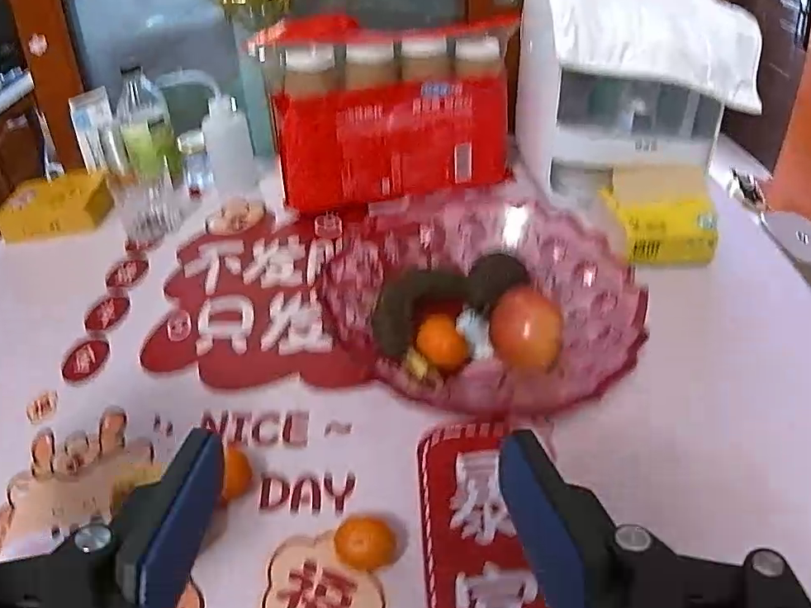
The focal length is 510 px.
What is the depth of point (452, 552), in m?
0.302
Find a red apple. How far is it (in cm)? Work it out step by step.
Pixel: (526, 326)
Opposite edges: (495, 305), (559, 357)
Size in the image = sqrt((559 - 495)^2 + (357 - 305)^2) = 82 px
True size ≈ 6.4 cm
Depth = focal length * true size / size in the image = 510 * 6.4 / 82 = 39.8 cm
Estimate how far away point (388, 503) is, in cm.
33.2
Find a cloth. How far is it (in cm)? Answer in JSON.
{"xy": [648, 22], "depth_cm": 40.6}
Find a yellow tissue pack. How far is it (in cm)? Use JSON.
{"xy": [660, 222], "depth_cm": 46.8}
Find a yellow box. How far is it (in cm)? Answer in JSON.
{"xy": [53, 205], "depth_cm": 59.7}
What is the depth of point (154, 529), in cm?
7.6
